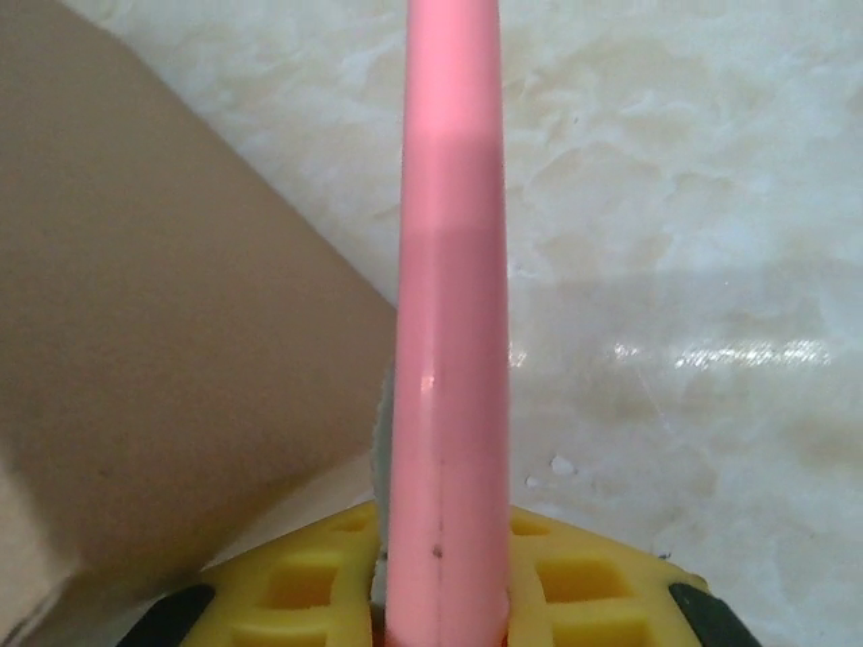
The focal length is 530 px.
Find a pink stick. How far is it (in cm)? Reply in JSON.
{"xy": [448, 600], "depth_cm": 5.7}
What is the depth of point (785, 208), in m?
0.173
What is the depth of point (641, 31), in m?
0.187
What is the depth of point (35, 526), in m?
0.053
